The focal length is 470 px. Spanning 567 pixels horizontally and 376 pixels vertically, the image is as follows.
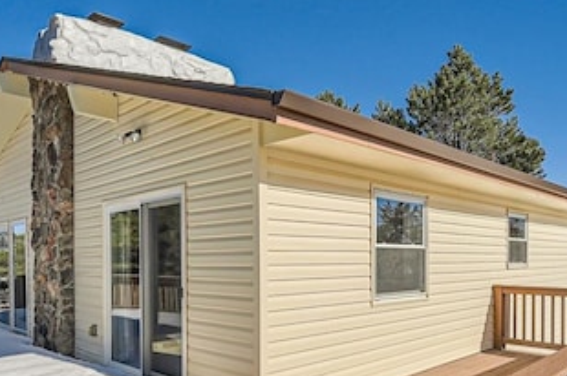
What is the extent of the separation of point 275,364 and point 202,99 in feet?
7.61

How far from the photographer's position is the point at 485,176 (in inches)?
220

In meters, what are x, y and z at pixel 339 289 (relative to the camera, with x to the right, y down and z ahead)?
(0.57, 1.03, 4.58)

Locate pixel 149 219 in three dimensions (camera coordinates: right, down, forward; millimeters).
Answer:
(-1472, 387, 5285)

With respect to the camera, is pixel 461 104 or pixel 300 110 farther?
pixel 461 104

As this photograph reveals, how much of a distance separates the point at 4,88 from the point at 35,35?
1479 millimetres

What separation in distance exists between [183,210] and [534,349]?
5660mm

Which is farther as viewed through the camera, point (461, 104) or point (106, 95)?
point (461, 104)

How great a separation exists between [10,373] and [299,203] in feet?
12.2

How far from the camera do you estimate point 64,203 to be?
678cm

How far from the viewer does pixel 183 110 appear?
4.89 m

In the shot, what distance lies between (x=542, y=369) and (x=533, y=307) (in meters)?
6.13

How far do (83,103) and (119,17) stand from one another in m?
2.81

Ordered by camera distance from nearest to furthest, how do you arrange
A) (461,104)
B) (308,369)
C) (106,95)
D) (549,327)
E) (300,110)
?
(300,110), (308,369), (106,95), (549,327), (461,104)

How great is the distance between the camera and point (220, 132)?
445 cm

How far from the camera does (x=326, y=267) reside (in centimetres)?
450

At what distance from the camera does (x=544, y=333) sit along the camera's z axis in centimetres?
686

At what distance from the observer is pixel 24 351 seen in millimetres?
6298

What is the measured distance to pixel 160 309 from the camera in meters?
5.07

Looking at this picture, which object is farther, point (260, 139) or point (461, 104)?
point (461, 104)

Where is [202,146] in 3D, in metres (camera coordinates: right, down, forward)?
(-0.76, -0.36, 4.65)

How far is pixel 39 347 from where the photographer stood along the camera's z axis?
22.1ft

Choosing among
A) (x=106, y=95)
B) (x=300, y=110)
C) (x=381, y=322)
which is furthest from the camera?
(x=106, y=95)
